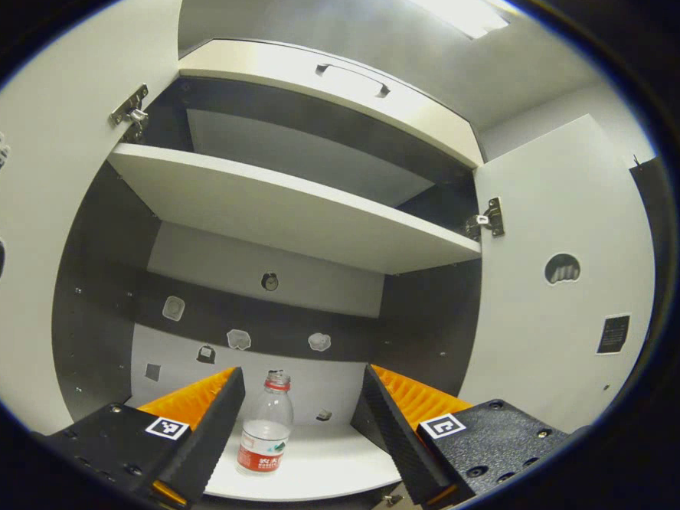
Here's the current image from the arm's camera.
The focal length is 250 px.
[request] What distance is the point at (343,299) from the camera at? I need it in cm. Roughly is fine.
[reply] Around 50 centimeters.
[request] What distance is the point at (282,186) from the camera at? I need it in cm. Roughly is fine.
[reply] Around 21 centimeters.
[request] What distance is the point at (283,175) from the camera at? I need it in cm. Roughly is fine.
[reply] Around 21 centimeters.
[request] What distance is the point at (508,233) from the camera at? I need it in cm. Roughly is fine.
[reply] Around 27 centimeters.
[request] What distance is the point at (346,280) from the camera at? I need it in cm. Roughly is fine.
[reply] Around 51 centimeters.
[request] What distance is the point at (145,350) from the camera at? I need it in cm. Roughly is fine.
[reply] Around 32 centimeters.
